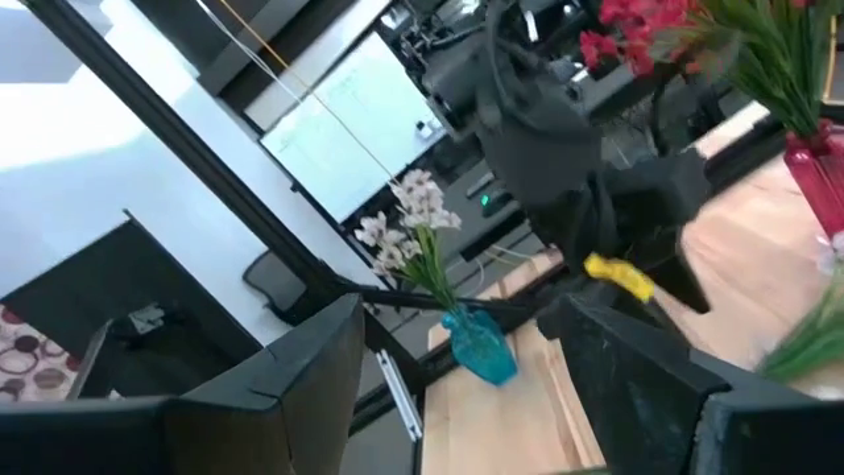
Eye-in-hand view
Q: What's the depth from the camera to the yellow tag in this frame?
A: approximately 285 millimeters
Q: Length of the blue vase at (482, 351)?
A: approximately 135 millimeters
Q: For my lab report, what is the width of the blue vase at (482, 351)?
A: approximately 79 millimeters
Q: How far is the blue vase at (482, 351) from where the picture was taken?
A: approximately 611 millimeters
